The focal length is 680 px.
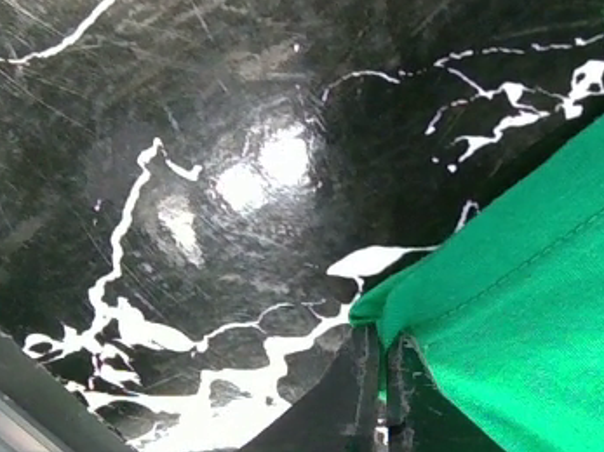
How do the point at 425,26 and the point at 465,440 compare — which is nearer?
the point at 465,440

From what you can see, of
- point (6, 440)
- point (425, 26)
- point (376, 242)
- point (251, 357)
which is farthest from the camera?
point (6, 440)

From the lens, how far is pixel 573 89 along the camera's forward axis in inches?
4.54

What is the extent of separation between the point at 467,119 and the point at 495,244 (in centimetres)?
2.5

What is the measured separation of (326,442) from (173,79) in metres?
0.072

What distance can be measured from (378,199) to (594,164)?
1.61 inches

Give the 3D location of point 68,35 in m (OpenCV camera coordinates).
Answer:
(-0.040, -0.033, 0.126)

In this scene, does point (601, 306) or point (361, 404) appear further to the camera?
point (601, 306)

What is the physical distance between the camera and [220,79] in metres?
0.126

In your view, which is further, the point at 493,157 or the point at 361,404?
the point at 493,157

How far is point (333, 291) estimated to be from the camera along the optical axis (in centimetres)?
14.5

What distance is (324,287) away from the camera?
0.475ft

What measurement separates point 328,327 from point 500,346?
38 millimetres

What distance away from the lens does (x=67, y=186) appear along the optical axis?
0.465 ft

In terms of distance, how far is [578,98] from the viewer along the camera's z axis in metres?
0.116

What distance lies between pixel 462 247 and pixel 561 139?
0.090 feet

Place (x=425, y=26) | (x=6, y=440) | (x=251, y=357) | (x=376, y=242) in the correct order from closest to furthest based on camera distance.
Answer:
1. (x=425, y=26)
2. (x=376, y=242)
3. (x=251, y=357)
4. (x=6, y=440)

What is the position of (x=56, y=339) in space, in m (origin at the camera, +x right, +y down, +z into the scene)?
(-0.056, 0.027, 0.163)

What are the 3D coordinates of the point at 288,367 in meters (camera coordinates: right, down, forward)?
(-0.003, 0.033, 0.157)

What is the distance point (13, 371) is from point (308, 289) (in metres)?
0.099

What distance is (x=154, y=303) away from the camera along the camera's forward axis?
0.154 metres

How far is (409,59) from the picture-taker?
11.8 centimetres

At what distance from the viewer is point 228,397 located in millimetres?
165
